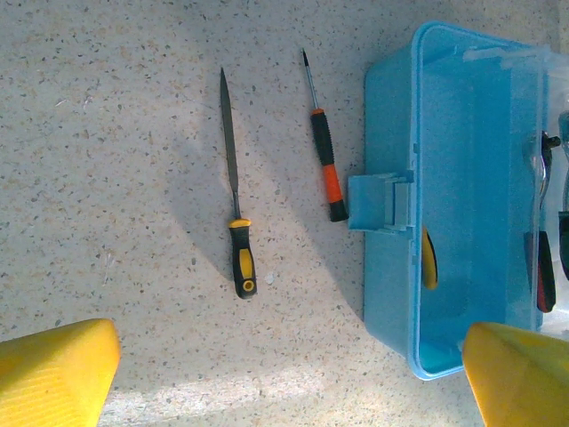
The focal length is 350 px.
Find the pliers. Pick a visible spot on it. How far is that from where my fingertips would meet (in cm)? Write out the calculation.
Where the fingertips would meet: at (289, 340), depth: about 9.3 cm
Pliers: at (429, 261), depth: about 33.4 cm
Ahead = object depth - fingertip depth = 33.4 - 9.3 = 24.1 cm
Right of the fingertips: about 14.0 cm
Down from the fingertips: about 1.2 cm
Straight-line distance = sqrt(ahead^2 + right^2 + down^2) = sqrt(24.1^2 + 14.0^2 + 1.2^2) = 27.9 cm
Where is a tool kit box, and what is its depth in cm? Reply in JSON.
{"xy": [462, 178], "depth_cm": 36.1}
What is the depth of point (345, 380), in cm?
31.7
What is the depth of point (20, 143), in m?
0.214
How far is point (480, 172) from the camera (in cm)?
35.6
